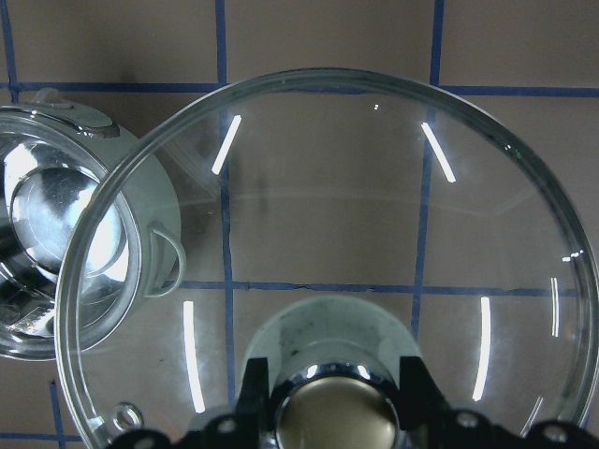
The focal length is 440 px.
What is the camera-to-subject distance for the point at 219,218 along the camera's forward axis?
525 millimetres

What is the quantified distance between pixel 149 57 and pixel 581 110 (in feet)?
1.587

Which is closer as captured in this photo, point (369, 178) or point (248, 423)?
point (248, 423)

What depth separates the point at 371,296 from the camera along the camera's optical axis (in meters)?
0.544

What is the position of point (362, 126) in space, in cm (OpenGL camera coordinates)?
(6.9, 11.1, -49.3)

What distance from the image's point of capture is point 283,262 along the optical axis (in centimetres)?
53.6

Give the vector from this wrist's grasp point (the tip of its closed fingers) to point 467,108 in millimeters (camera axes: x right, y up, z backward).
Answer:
(56, 105, -18)

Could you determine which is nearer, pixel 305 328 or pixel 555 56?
pixel 305 328

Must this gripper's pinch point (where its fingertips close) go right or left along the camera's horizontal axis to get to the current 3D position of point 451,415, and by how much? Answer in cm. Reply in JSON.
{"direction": "right", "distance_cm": 2.7}

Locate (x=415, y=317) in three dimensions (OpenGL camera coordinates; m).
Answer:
(0.143, -0.117, -0.549)

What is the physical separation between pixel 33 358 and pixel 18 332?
1.37 inches

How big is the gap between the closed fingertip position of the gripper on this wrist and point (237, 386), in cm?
44.0

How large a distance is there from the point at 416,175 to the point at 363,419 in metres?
0.398

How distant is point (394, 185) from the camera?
1.668ft

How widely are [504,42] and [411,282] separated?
0.945ft

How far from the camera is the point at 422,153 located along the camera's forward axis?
1.576 feet

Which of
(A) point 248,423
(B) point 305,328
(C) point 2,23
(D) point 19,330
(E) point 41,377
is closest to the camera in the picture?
(A) point 248,423

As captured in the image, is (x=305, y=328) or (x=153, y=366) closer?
(x=305, y=328)

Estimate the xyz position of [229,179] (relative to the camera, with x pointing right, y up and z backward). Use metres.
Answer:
(-0.084, 0.054, -0.513)

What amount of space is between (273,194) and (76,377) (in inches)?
13.42

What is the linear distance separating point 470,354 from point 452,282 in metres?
0.096

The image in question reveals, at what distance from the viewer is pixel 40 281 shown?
50.0 cm

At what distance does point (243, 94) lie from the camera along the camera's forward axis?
177 millimetres

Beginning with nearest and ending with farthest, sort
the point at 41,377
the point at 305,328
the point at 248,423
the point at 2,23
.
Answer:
the point at 248,423 < the point at 305,328 < the point at 2,23 < the point at 41,377

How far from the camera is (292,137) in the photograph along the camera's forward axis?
1.635 ft

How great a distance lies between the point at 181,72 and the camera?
48.5cm

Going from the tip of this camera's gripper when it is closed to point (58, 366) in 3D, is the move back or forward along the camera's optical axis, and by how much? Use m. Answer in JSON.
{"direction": "forward", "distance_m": 0.034}
